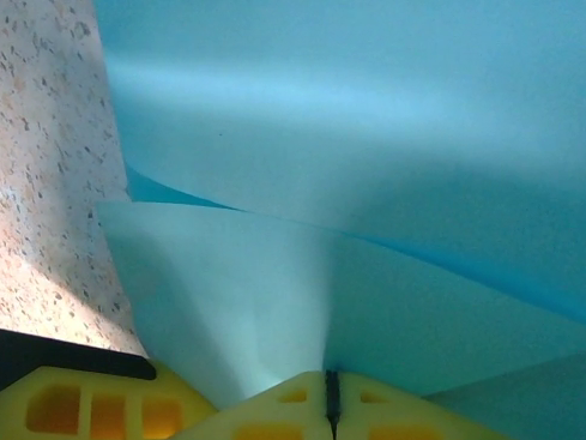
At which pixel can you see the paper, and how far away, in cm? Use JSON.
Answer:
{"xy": [402, 109], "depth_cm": 6.7}

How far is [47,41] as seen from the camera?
0.380ft

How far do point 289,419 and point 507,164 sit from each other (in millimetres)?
49

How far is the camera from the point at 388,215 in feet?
0.243

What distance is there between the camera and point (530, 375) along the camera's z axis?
68 mm

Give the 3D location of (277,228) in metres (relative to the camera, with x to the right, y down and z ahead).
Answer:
(-0.003, 0.002, 0.089)

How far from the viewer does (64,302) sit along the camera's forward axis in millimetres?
163

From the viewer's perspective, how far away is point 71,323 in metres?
0.165

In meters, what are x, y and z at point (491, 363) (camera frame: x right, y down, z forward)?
(0.031, 0.023, 0.071)

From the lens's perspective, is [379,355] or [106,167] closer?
[379,355]

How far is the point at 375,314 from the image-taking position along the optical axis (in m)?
0.082

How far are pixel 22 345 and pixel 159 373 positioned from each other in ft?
0.102

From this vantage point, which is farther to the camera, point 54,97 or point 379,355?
point 54,97

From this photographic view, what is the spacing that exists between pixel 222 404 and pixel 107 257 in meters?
0.052

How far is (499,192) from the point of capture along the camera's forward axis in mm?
62

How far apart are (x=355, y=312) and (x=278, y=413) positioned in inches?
0.87

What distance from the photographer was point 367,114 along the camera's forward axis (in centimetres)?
7.1

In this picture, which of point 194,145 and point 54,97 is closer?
point 194,145
